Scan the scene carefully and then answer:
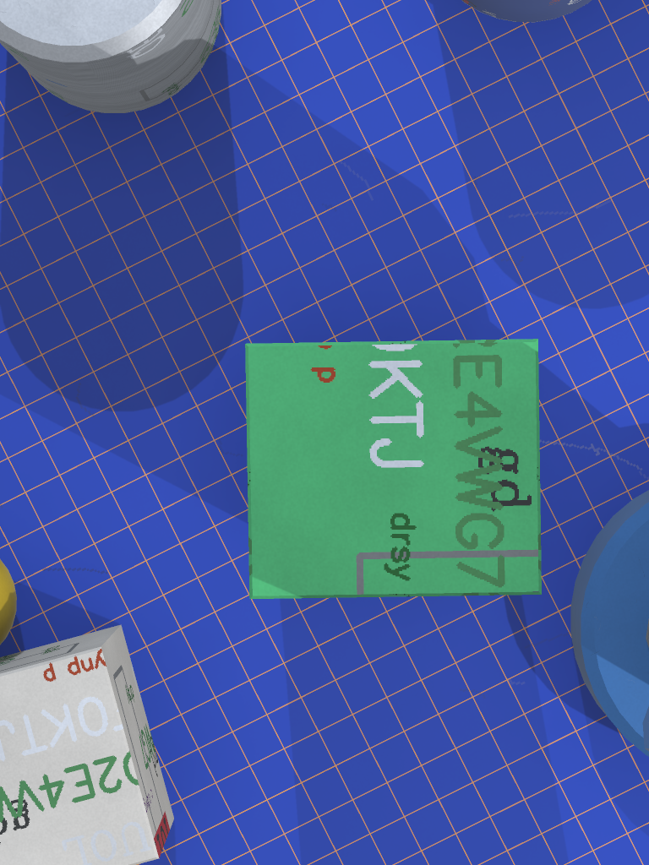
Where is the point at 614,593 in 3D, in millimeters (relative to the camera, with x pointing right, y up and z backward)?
(96, -53, -623)

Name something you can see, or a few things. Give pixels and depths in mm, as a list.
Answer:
- box (393, 469): 464 mm

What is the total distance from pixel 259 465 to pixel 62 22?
0.161 meters

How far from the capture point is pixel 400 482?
1.522 feet

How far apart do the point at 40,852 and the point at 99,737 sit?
42mm

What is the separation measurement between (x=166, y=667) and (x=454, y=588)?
0.715ft

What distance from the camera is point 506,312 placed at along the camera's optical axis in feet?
2.152

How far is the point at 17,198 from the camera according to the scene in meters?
0.656

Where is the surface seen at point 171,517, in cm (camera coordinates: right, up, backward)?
(-5.3, -3.0, -65.8)

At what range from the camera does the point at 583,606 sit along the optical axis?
0.627 m

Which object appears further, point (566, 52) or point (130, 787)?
point (566, 52)

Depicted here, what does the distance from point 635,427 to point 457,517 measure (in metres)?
0.208

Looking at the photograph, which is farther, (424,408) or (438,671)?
(438,671)

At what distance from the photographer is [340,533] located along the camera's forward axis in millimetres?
464

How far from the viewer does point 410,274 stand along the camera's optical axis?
65.6cm

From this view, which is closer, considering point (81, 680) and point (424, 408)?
point (424, 408)

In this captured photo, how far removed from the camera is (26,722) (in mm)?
602

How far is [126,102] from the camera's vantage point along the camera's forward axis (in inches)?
24.81
